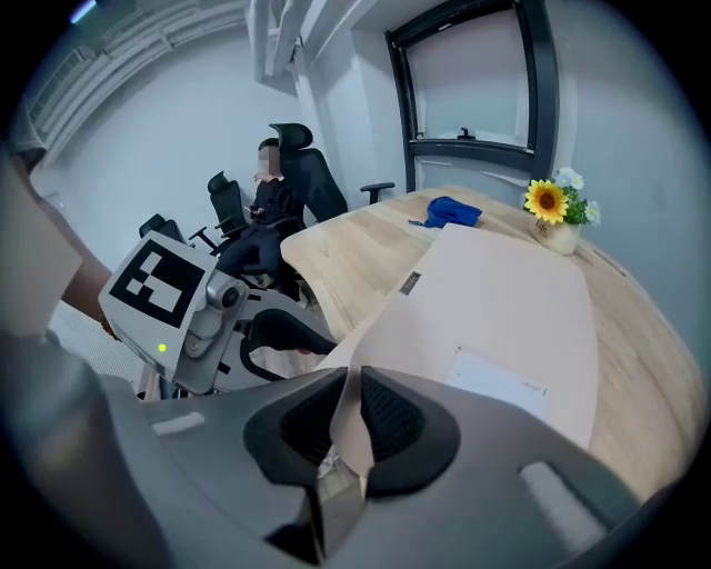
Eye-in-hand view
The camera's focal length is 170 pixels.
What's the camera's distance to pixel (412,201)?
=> 52.7 centimeters
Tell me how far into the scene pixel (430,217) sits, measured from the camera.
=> 38.4 centimeters
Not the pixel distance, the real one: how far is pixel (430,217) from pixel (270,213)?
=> 107.8 centimeters
